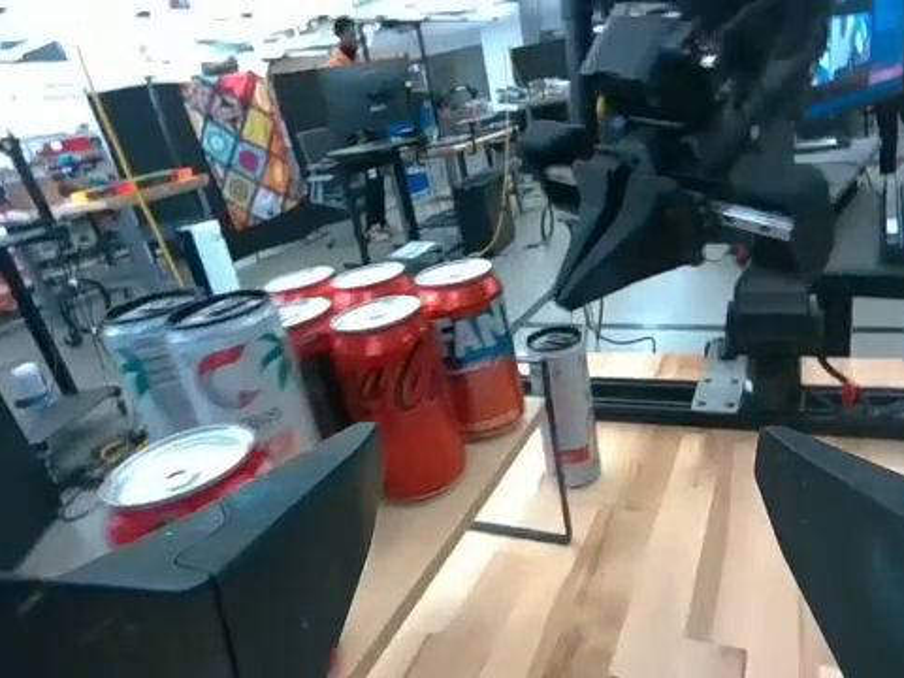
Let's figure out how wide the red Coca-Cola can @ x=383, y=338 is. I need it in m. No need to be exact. Best guess: 0.06 m.
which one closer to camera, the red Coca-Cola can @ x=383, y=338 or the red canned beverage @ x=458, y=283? Going with the red Coca-Cola can.
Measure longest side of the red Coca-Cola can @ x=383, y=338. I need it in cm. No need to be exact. About 13 cm.
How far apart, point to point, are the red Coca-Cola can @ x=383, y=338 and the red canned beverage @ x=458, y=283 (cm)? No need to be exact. ~8 cm
